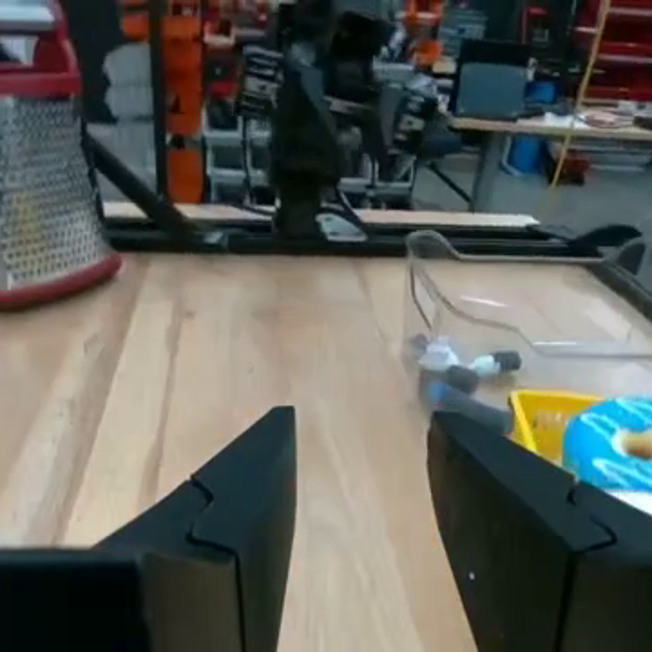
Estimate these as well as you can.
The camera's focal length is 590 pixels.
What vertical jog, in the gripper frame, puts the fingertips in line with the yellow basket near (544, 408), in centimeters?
It's 12.7 cm down.
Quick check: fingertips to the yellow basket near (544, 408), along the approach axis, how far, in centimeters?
The yellow basket near (544, 408): 24.5 cm.
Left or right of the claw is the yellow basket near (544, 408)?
Looks like right.
